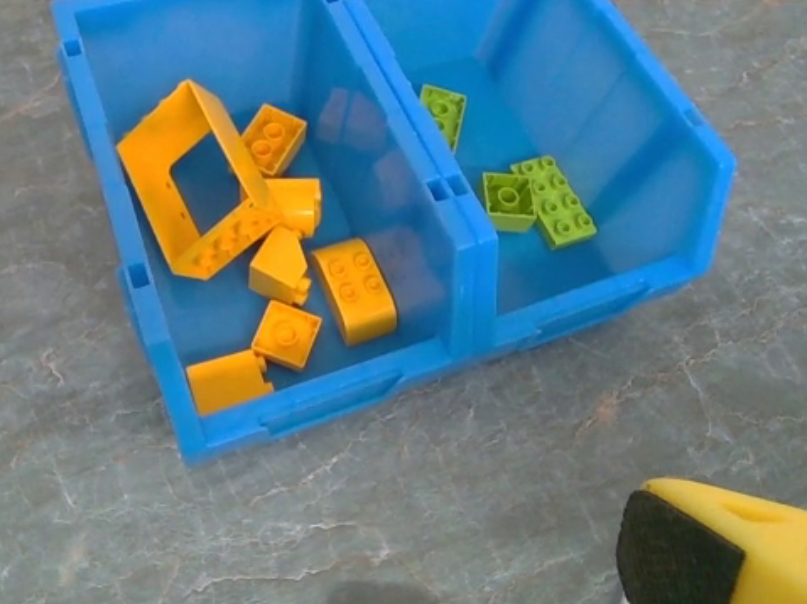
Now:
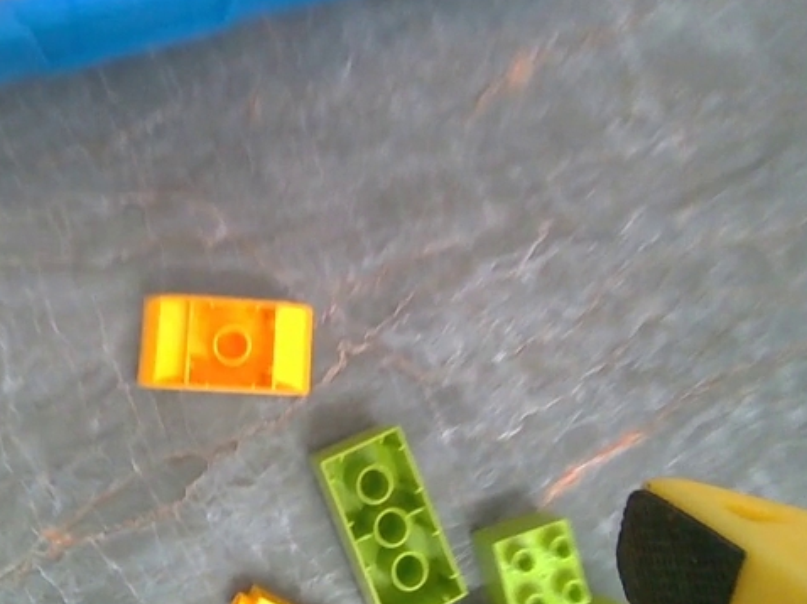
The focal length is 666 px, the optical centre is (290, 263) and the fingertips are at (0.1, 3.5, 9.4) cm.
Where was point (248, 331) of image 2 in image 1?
out of view
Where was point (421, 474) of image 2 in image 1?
out of view
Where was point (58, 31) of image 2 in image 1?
[280, 421]
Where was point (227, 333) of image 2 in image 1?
out of view
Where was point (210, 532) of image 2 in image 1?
out of view
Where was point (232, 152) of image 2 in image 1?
[389, 487]
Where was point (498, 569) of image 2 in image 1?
out of view
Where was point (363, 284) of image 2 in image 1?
[497, 595]
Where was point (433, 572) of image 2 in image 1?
out of view
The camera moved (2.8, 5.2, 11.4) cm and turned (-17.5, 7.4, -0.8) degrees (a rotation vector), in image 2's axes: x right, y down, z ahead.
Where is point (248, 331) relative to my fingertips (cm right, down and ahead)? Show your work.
Same point in image 1: out of view, so can't triangulate
Estimated depth ≈ 23.6 cm
Right of the camera = (x - centre x) · depth / focal length = (248 - 290) · 23.6 / 666 = -1.5 cm
Down from the camera = (y - centre y) · depth / focal length = (331 - 263) · 23.6 / 666 = 2.4 cm
From the fingertips = (right, down, depth) - fingertips = (-1.5, 2.4, 23.6) - (0.1, 3.5, 9.4) = (-1.6, -1.1, 14.2) cm
Between the fingers? no
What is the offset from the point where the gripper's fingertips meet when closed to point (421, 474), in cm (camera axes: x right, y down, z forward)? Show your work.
Same point in image 1: out of view, so can't triangulate
Estimated depth ≈ 26.0 cm
Right of the camera = (x - centre x) · depth / focal length = (421 - 290) · 26.0 / 666 = 5.1 cm
Down from the camera = (y - centre y) · depth / focal length = (474 - 263) · 26.0 / 666 = 8.2 cm
From the fingertips = (right, down, depth) - fingertips = (5.1, 8.2, 26.0) - (0.1, 3.5, 9.4) = (5.0, 4.7, 16.6) cm
Between the fingers? no
